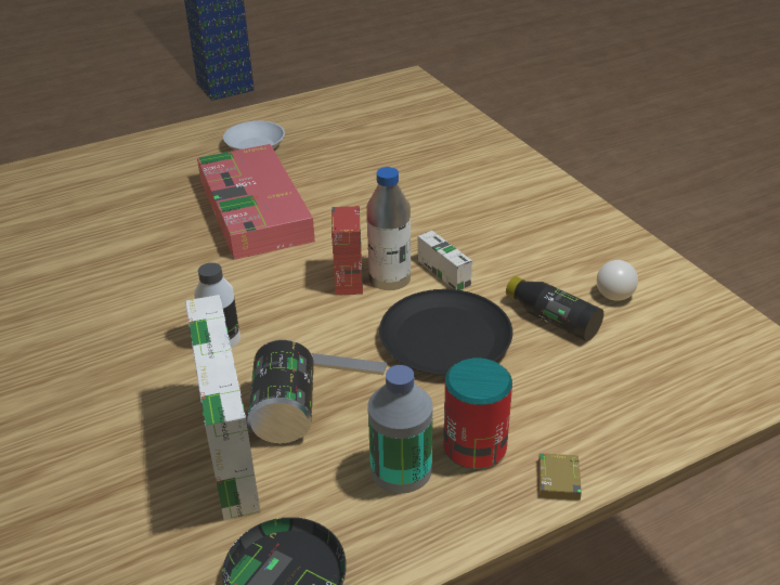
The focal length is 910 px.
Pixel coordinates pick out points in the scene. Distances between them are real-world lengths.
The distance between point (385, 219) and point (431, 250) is 11 cm.
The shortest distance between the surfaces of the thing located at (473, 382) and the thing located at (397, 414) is 2 cm.
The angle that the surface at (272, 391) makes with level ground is 9°.
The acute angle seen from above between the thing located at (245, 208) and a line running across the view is 69°.
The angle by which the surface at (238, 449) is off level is 90°.
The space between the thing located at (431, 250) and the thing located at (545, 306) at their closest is 6 cm.
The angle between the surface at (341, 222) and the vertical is 90°.
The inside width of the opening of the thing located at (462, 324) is 17 cm.
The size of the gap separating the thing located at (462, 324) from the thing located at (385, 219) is 4 cm.
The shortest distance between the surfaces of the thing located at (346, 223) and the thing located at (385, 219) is 1 cm.
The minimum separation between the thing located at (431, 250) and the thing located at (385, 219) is 3 cm.
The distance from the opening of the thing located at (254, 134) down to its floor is 2 cm.
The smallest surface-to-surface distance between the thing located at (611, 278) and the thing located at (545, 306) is 5 cm.
